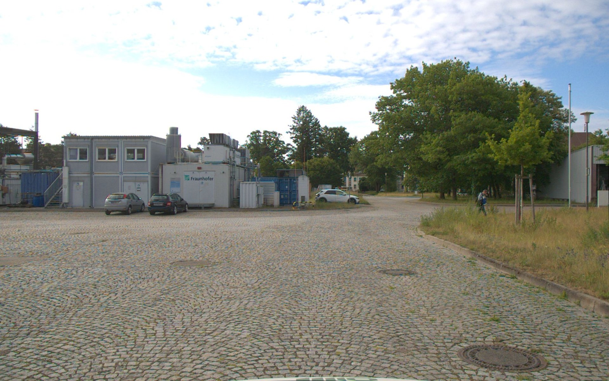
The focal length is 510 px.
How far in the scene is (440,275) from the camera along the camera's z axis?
981cm

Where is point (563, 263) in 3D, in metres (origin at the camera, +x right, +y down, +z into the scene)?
(4.80, 1.37, 9.65)

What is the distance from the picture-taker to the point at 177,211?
36.2 meters

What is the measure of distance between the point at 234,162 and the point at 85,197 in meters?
12.8

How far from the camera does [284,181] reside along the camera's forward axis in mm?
48354

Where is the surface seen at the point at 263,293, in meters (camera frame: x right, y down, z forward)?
(-0.71, 1.55, 7.87)

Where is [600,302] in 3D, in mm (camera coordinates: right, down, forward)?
(3899, 1466, 6864)

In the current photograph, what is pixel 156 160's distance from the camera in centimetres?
4438

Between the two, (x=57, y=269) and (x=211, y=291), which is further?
(x=57, y=269)

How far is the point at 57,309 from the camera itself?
6.57 metres

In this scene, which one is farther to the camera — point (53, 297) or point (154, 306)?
point (53, 297)

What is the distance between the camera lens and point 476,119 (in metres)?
52.0

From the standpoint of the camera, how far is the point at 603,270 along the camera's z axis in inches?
323

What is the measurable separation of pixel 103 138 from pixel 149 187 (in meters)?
5.54

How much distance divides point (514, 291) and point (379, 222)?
19.1m

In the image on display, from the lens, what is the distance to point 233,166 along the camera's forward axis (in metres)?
44.5

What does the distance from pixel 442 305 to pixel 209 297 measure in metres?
3.32

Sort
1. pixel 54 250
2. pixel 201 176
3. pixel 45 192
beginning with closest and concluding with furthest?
pixel 54 250
pixel 201 176
pixel 45 192

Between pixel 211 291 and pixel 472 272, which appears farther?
pixel 472 272

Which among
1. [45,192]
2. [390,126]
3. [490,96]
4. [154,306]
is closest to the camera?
[154,306]

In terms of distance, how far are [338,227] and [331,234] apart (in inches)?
134

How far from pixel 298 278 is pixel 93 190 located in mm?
38115

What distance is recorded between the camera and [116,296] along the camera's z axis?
7.38 meters
